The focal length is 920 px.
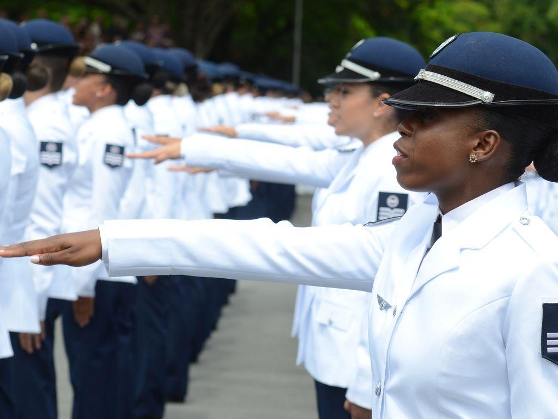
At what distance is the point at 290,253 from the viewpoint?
7.16ft

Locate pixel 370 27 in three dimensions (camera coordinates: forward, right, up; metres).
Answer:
(33.28, 3.31, 6.59)

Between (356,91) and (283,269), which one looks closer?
(283,269)

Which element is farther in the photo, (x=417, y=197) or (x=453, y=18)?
(x=453, y=18)

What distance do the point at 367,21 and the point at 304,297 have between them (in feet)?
100.0

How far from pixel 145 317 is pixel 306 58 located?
30.9 metres

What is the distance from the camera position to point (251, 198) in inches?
502

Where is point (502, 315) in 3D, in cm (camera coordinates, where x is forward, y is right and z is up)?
(176, 43, -20)

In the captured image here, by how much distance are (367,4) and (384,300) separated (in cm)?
3113

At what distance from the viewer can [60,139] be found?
4.55m

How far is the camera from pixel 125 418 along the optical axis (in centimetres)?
559

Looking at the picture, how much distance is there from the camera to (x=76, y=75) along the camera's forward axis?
243 inches

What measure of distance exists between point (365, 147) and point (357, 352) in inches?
32.7

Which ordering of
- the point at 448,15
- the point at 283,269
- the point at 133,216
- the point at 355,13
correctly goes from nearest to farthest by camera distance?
1. the point at 283,269
2. the point at 133,216
3. the point at 355,13
4. the point at 448,15

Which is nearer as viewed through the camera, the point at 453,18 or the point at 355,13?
the point at 355,13

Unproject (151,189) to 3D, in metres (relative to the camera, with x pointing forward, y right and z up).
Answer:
(6.34, -0.88, 0.14)

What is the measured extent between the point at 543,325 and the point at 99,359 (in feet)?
12.3

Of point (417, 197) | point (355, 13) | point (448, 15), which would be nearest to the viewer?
point (417, 197)

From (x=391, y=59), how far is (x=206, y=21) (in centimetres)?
2175

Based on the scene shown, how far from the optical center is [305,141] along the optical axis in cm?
583

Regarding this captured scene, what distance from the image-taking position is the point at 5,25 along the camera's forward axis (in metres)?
3.57

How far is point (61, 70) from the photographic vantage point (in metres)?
5.08

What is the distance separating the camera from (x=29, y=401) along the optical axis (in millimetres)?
4422
